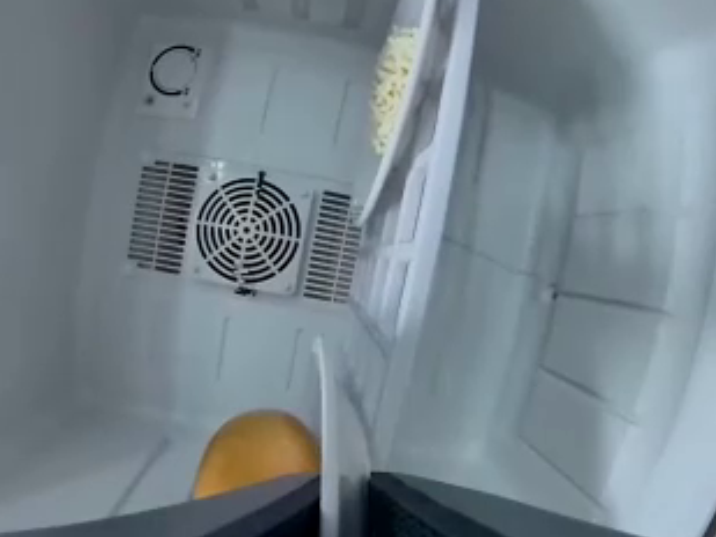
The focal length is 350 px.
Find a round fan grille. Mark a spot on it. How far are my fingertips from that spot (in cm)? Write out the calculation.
Where the fingertips would meet: at (334, 474), depth ≈ 10.7 cm
Round fan grille: at (246, 223), depth ≈ 24.7 cm
Ahead = object depth − fingertip depth = 24.7 − 10.7 = 14.0 cm
Right of the fingertips ≈ -7.3 cm
Down from the fingertips ≈ -11.7 cm
Total distance = √(ahead² + right² + down²) = √(14.0² + (-7.3)² + (-11.7)²) = 19.7 cm
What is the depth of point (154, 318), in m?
0.26
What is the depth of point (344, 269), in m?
0.27
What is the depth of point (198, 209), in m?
0.25
